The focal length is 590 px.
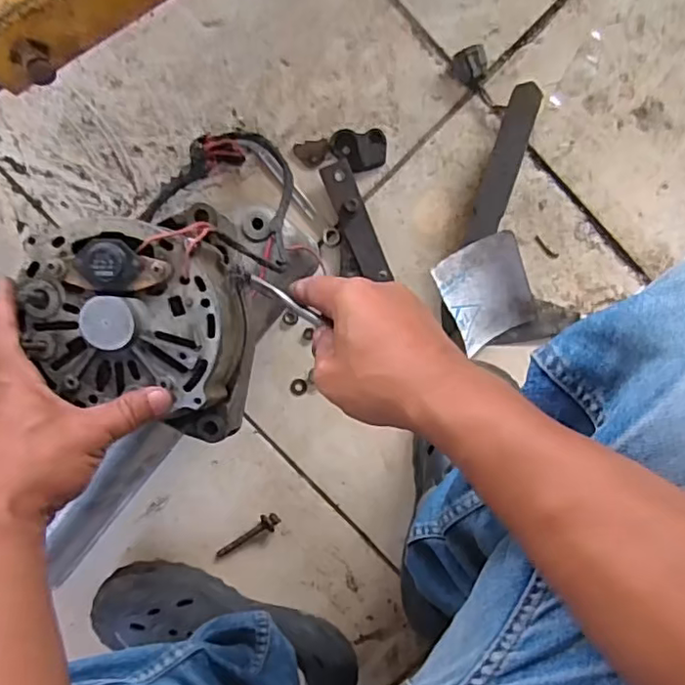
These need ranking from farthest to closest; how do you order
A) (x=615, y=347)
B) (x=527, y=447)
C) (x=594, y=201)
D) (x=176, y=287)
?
(x=594, y=201), (x=176, y=287), (x=615, y=347), (x=527, y=447)

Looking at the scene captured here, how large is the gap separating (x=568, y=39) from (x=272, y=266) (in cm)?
39.5

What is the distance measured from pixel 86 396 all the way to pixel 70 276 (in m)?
0.08

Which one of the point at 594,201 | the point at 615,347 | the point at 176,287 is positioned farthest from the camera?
the point at 594,201

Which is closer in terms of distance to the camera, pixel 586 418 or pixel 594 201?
pixel 586 418

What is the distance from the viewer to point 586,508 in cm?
23.0

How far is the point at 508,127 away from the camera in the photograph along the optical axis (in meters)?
0.57

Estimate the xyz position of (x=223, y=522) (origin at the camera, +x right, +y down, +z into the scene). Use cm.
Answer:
(-12.9, 20.0, 64.3)

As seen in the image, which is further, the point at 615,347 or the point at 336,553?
the point at 336,553

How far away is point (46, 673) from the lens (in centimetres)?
28.2

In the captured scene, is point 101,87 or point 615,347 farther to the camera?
point 101,87

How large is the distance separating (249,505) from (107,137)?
0.41 meters

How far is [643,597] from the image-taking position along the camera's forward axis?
8.11 inches

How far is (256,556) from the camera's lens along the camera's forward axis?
63.8 cm

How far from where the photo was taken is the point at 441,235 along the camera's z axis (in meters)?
0.64

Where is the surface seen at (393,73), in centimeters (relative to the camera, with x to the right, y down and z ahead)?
(5.6, -26.4, 64.3)

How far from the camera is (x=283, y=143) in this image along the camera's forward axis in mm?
651

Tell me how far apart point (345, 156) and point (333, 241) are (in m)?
0.08

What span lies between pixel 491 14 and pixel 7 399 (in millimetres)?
558

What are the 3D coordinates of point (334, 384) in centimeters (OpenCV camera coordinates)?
(-0.3, 2.4, 32.0)

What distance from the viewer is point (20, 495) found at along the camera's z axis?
13.07 inches

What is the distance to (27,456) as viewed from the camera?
1.134 feet

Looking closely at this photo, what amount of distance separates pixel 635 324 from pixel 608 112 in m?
0.41
